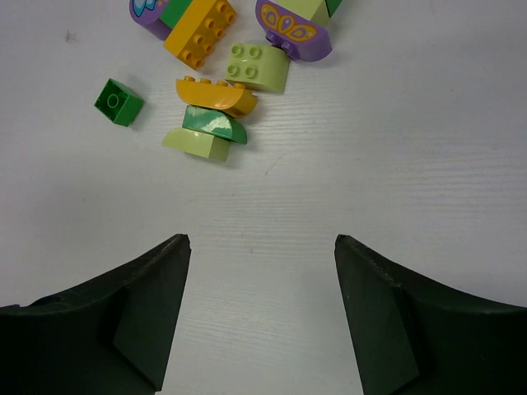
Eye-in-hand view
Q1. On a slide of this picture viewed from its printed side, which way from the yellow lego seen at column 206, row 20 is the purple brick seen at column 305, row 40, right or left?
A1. Right.

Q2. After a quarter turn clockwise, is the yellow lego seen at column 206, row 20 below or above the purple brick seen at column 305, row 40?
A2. Above.

